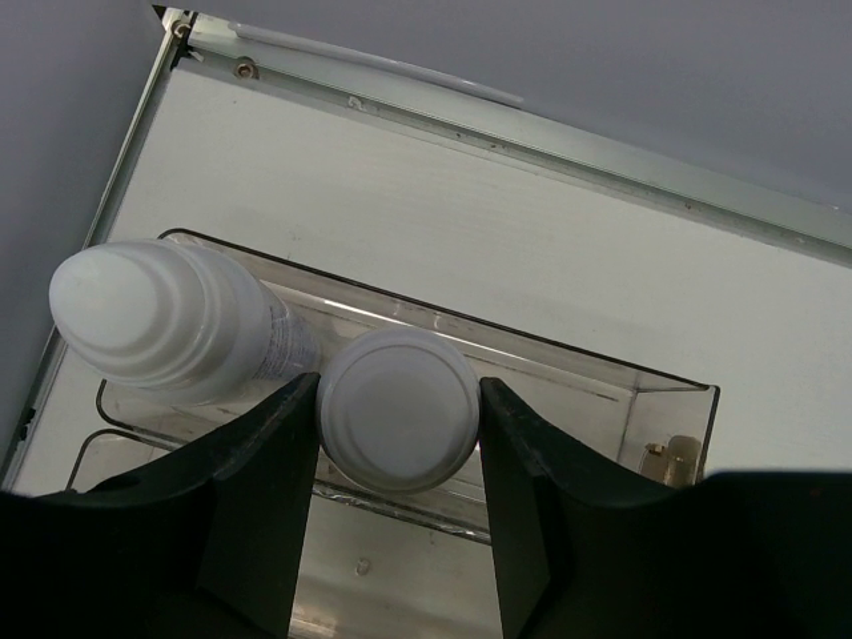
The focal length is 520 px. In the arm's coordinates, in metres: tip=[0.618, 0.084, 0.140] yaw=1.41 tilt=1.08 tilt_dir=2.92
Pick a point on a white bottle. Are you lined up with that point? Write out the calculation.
White bottle: pixel (400, 414)
Spot straight below the gripper: (401, 386)
Offset right in the picture ≈ -0.002 m
Offset up in the picture ≈ -0.009 m
Picture right, in the arm's axes = (cos(yaw), sin(yaw)) = (cos(1.41), sin(1.41)) = (0.160, 0.987)
Picture up, in the arm's axes = (-sin(yaw), cos(yaw)) = (-0.987, 0.160)
Move = offset right × picture right + offset up × picture up = -0.002 × (0.160, 0.987) + (-0.009) × (-0.987, 0.160) = (0.009, -0.003) m
Target = tip + move = (0.618, 0.084) + (0.009, -0.003) = (0.627, 0.081) m
Length of the move = √(0.009² + (-0.003)²) = 0.009 m
Lined up (within 0.02 m)? 0.009 < 0.02, so yes
